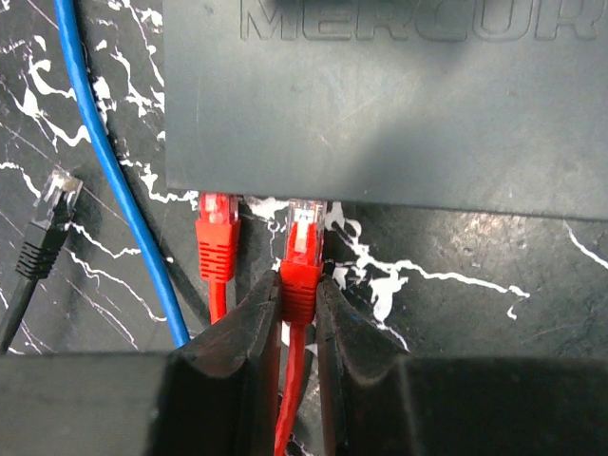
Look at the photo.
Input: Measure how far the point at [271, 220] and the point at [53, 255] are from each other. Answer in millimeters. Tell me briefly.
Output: About 90 millimeters, straight-line.
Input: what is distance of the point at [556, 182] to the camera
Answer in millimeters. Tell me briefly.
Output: 105 millimeters or so.
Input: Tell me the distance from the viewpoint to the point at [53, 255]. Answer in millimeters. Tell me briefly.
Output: Maybe 163 millimeters.
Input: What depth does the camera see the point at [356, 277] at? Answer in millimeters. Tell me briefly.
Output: About 148 millimeters.
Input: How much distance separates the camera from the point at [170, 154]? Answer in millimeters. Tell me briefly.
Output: About 126 millimeters from the camera.
